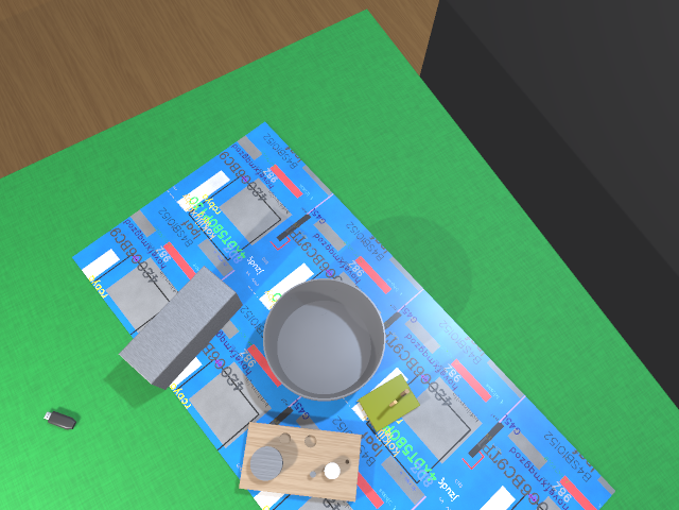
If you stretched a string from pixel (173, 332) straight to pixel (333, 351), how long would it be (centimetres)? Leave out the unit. 20
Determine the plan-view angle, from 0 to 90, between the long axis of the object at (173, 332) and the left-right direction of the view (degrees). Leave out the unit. 51
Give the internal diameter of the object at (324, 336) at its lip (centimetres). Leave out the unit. 14
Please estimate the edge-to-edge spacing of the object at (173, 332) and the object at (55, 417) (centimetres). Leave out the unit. 9
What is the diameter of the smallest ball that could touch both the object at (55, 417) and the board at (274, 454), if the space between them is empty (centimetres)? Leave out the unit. 21
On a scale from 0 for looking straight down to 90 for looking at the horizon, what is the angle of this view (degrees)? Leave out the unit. 20
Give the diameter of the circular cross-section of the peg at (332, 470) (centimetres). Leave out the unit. 2
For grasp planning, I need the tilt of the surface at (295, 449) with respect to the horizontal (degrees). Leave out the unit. 0
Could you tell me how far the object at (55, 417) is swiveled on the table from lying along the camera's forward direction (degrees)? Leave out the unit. 76
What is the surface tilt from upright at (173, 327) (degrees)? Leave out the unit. 90
